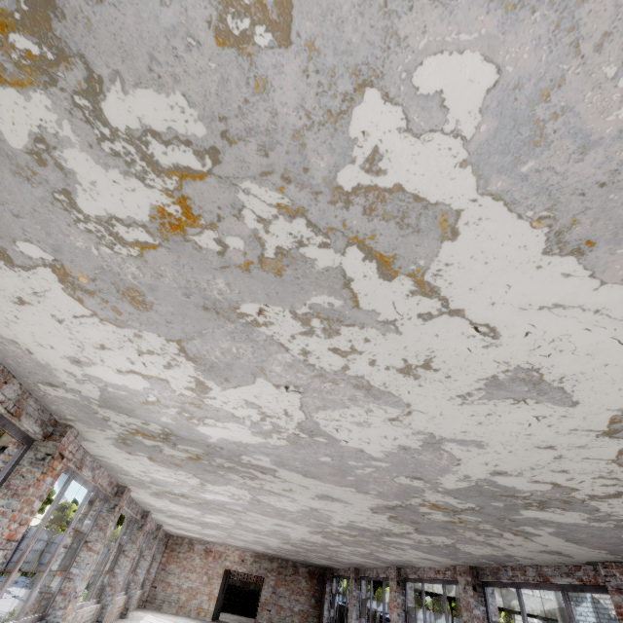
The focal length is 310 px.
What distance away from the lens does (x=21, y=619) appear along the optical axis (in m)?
5.47

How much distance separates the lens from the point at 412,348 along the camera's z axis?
2037mm

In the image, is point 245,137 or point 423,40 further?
point 245,137

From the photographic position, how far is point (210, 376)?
9.11 ft

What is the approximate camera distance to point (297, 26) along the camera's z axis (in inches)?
38.0

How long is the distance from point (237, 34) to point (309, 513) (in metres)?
7.90

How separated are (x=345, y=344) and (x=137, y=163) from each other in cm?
152

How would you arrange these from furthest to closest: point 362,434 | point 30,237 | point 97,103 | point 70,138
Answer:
point 362,434 > point 30,237 > point 70,138 > point 97,103

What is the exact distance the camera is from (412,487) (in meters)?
4.26

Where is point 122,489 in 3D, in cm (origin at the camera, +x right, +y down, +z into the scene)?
(-480, 451, 790)

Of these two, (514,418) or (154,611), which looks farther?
(154,611)

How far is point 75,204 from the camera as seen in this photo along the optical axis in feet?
5.27

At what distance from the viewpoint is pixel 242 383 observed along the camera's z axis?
9.11 feet

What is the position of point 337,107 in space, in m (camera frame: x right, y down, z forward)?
(0.09, -0.72, 1.11)

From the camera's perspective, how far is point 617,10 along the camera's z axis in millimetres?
839

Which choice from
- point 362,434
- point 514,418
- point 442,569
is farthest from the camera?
point 442,569

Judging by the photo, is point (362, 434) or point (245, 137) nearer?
point (245, 137)

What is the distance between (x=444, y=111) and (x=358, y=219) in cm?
50

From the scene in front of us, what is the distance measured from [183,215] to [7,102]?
0.77 meters

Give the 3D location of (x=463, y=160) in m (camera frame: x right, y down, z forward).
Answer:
(0.57, -0.57, 1.17)

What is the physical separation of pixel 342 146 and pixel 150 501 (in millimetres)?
11559

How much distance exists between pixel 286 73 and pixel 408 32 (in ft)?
1.30

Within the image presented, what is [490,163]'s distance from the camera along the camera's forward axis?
3.81 feet
